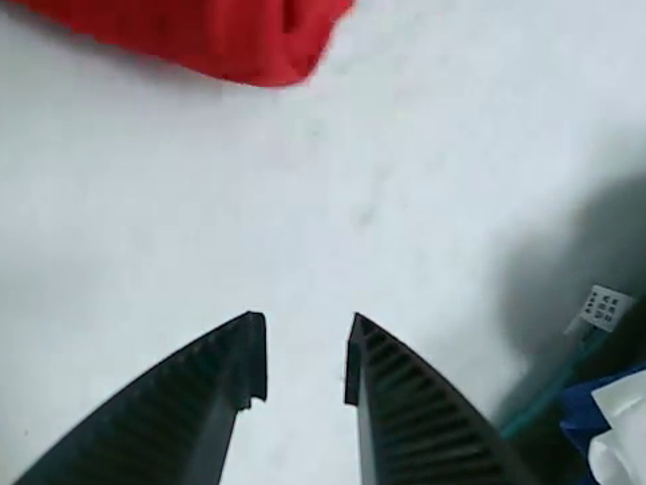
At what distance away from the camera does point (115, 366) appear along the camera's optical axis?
0.20 m

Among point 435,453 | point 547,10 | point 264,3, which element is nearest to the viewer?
point 435,453

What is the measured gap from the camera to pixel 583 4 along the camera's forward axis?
0.21 metres

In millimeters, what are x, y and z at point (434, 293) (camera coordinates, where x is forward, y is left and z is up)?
(217, -40, -18)

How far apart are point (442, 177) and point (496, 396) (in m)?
0.09

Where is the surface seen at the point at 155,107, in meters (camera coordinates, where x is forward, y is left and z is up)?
(0.187, 0.052, 0.042)

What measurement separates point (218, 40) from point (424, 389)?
0.12m

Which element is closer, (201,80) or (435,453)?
(435,453)

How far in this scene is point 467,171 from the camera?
212mm

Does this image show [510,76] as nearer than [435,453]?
No

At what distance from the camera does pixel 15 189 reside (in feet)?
0.60

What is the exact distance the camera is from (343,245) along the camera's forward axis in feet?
0.68

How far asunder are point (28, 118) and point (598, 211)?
19.6 centimetres

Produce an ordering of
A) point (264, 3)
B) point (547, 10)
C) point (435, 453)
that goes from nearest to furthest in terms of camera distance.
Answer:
point (435, 453) → point (264, 3) → point (547, 10)

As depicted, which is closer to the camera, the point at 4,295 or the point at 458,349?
the point at 4,295

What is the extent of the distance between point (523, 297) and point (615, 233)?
4.2 cm

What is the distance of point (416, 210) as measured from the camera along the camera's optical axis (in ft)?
0.69

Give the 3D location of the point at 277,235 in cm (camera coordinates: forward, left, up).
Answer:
(20.2, 1.5, 0.2)

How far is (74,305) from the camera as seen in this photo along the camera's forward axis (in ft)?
0.63

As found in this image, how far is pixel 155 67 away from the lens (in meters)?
0.18

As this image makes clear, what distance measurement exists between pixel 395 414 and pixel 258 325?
0.133ft

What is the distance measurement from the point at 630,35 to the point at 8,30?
0.671 feet

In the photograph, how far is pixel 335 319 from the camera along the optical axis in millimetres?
211
